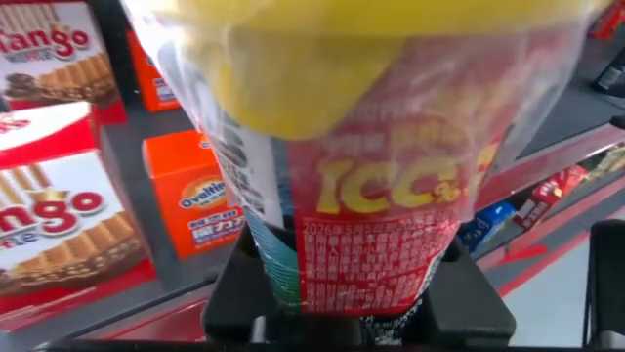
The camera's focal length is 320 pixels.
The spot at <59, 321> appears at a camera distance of 0.218 m.
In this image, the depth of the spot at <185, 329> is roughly 0.247 m.
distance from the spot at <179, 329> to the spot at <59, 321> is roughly 0.079 m
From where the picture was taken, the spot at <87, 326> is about 0.219 m away.
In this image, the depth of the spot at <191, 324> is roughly 0.249 m.
